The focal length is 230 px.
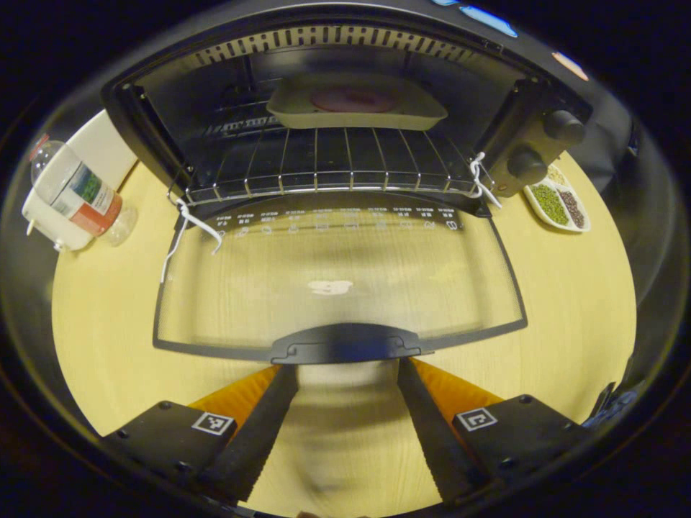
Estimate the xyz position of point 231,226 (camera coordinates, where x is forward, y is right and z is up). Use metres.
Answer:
(0.194, -0.106, 0.035)

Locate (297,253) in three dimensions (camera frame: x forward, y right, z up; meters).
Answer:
(0.186, -0.039, 0.005)

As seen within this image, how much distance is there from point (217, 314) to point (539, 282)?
0.326 m

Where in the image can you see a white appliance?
[96, 155]

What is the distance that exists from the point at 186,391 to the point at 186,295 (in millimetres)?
102

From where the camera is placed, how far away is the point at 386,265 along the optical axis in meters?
0.184

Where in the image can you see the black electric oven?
[527,137]

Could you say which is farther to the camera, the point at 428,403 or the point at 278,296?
the point at 278,296

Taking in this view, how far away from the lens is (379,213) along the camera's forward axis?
0.667 feet

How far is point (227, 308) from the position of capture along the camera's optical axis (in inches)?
6.49

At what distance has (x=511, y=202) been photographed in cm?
23.2

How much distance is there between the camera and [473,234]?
201 mm

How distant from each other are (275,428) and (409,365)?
9.0 cm

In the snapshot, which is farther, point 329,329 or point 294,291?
point 294,291

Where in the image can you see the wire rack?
[326,169]

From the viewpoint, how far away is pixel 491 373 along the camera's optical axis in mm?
151

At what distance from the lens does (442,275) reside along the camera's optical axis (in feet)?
0.600

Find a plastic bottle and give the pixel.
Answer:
(78, 191)

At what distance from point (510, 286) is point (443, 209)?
11.1 centimetres

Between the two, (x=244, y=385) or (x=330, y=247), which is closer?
(x=244, y=385)

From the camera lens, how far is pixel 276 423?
0.279ft
